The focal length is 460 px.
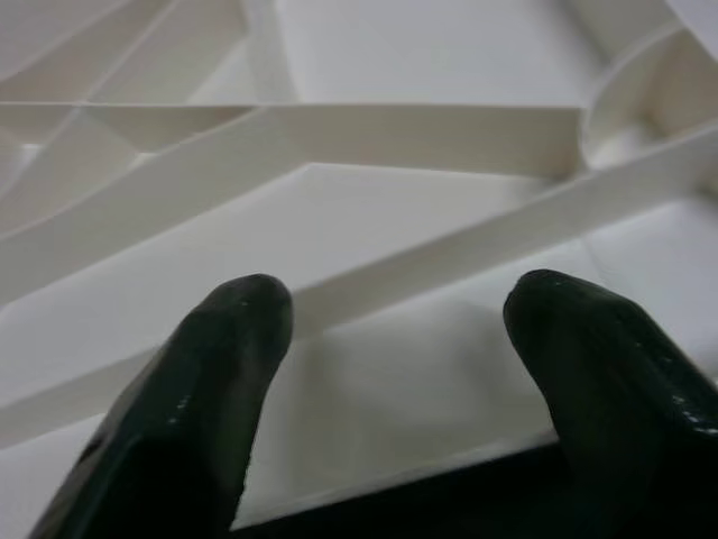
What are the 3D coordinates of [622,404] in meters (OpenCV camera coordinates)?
(0.035, 0.018, 0.062)

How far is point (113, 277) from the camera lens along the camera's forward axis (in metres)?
0.182

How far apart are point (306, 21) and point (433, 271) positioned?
138 millimetres

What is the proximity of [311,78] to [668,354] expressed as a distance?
0.543ft

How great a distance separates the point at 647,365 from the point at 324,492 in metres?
0.083

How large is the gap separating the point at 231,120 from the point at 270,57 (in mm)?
51

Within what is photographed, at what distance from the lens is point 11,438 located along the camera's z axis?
16.0 cm

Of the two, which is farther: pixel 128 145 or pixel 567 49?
pixel 128 145

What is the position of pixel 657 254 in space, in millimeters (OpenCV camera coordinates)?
(77, -4, 120)

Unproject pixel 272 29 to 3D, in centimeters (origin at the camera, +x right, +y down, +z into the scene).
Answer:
(-4.2, -10.9, 20.6)

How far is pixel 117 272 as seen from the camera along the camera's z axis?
0.184m

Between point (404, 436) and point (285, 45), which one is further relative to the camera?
point (285, 45)

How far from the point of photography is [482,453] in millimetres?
105

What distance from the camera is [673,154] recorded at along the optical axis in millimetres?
112

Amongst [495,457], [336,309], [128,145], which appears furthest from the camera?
[128,145]

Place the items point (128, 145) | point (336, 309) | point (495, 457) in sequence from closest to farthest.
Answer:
1. point (495, 457)
2. point (336, 309)
3. point (128, 145)

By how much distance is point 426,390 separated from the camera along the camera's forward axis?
0.121 meters

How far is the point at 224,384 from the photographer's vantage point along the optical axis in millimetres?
65

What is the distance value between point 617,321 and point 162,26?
0.693 feet

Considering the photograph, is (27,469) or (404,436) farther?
(27,469)

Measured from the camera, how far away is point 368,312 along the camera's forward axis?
0.136m

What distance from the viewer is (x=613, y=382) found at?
0.064 m

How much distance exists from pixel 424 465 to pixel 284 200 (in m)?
0.102
